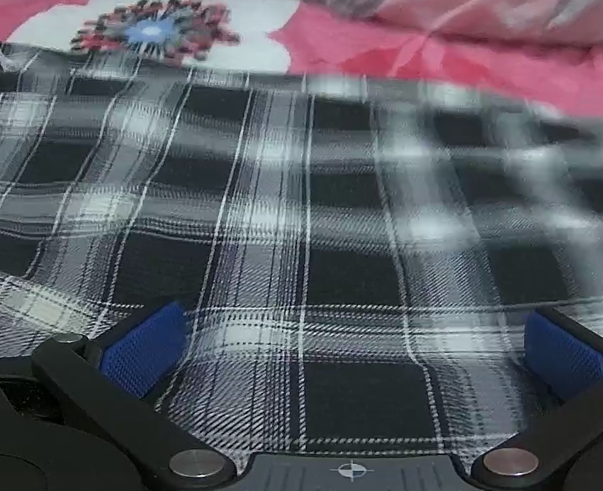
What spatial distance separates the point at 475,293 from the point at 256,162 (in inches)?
4.38

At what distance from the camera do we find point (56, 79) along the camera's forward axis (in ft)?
0.83

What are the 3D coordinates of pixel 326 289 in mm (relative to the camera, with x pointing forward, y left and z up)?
(170, -8, -14)

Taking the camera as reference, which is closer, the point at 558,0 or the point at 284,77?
the point at 284,77

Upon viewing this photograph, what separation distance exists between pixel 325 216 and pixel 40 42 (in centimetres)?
30.0

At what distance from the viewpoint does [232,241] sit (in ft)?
0.61

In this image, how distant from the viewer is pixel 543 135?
26.5 cm

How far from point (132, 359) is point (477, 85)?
11.98 inches

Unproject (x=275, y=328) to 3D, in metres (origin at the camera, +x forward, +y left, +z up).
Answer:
(0.155, 0.008, -0.025)

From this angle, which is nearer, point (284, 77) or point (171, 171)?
point (171, 171)

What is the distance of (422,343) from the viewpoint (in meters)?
0.15

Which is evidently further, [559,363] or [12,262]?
[12,262]

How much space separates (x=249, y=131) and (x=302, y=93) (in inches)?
1.84

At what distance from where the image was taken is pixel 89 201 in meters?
0.20

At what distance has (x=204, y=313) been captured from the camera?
158 millimetres

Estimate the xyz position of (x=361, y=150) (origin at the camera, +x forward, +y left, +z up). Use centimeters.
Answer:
(24.2, -2.8, 4.4)

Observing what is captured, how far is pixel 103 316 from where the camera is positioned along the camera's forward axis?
0.503 feet

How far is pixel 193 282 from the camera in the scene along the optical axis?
16.9 centimetres

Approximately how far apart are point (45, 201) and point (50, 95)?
7.9 centimetres

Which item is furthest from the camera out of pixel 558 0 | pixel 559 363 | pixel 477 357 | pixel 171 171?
pixel 558 0

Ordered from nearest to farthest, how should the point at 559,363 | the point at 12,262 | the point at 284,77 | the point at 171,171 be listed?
the point at 559,363, the point at 12,262, the point at 171,171, the point at 284,77

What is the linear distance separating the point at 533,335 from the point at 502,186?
11.0 centimetres

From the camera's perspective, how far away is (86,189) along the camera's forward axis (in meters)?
0.20
